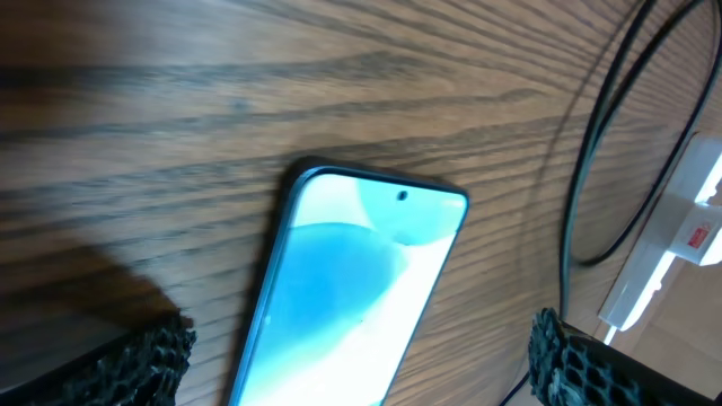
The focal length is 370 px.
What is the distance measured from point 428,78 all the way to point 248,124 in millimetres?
58

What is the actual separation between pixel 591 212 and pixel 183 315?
0.255m

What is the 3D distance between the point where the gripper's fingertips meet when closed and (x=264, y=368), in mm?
38

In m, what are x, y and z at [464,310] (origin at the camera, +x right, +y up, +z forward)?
(0.054, -0.057, 0.195)

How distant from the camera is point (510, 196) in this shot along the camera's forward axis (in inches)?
6.82

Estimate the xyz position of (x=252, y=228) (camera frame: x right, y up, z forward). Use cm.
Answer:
(-2.9, -0.7, 9.8)

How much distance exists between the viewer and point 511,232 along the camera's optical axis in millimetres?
190

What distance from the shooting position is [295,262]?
0.332 feet

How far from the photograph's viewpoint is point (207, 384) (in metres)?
0.111

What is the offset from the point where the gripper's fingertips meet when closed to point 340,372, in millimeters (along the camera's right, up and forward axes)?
(-7, -29, 41)

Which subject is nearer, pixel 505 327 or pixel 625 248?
pixel 505 327

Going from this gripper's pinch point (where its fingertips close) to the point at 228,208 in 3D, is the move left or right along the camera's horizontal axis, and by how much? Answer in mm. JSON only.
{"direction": "left", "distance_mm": 33}

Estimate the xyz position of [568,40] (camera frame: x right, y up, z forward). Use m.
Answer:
(0.084, 0.067, 0.148)

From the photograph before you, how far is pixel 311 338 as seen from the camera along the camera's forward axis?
0.390 feet

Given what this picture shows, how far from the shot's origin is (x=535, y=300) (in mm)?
256

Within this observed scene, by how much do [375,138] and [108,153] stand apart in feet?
0.220

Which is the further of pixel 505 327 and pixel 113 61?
pixel 505 327

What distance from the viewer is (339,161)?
10.6 cm

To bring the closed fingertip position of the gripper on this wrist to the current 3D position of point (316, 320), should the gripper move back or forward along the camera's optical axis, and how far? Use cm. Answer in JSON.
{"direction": "forward", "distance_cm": 2.1}

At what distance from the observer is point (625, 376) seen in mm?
64

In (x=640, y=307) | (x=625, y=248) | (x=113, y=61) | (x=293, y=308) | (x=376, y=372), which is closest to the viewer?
(x=113, y=61)

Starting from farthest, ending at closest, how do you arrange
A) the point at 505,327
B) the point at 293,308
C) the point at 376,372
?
the point at 505,327 → the point at 376,372 → the point at 293,308

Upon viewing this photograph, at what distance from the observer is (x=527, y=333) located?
0.276 meters

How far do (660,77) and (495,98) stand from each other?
0.533 ft

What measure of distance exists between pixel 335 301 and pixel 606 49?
0.554ft

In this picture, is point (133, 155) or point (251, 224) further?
point (251, 224)

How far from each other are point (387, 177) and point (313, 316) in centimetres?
4.9
